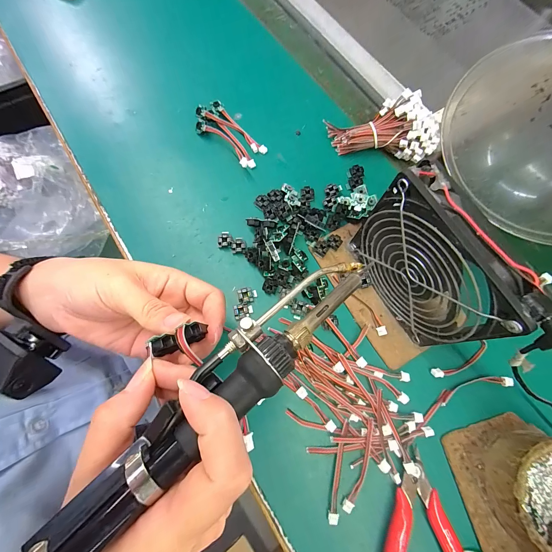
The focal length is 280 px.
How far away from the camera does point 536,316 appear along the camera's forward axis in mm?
150

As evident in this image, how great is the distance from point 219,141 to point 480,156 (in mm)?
284

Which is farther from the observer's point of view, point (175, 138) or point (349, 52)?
point (349, 52)

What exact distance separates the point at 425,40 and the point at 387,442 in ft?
1.731

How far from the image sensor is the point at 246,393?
0.397 ft

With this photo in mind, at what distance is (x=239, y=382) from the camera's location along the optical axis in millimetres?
122

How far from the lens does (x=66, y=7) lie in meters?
0.391

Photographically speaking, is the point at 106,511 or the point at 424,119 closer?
the point at 106,511

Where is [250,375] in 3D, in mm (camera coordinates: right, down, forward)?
(-11, 44, 122)

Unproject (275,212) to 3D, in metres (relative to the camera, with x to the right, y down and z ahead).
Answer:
(0.000, -0.066, 0.291)

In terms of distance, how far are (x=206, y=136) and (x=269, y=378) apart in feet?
0.994

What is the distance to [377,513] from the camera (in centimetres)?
22.3

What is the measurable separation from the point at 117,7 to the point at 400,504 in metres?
0.679

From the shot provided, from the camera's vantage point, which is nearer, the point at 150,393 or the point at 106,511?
the point at 106,511

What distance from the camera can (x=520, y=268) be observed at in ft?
0.521

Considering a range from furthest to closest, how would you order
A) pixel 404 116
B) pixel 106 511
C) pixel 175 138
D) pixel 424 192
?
pixel 175 138 → pixel 404 116 → pixel 424 192 → pixel 106 511

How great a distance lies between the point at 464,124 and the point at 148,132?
0.346 m

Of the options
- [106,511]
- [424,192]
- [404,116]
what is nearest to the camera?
[106,511]

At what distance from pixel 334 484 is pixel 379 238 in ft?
0.671

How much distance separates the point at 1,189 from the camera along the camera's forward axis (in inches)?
22.07

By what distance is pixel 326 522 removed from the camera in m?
0.221

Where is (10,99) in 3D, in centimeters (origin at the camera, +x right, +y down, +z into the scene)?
(-60.9, -40.5, 63.8)

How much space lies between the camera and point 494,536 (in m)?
0.219
